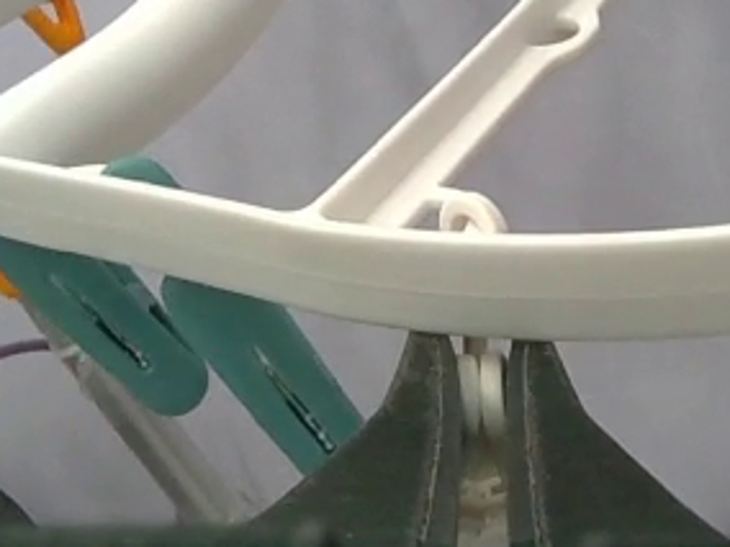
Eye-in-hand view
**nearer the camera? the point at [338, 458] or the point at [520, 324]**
the point at [338, 458]

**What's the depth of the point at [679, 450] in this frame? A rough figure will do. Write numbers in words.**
sixty-three centimetres

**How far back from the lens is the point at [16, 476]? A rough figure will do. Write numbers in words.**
seventy-eight centimetres

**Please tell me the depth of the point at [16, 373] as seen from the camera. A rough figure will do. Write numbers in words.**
seventy-four centimetres

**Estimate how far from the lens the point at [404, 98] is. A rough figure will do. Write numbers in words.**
fifty-eight centimetres

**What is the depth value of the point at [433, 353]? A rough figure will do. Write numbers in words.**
twelve centimetres

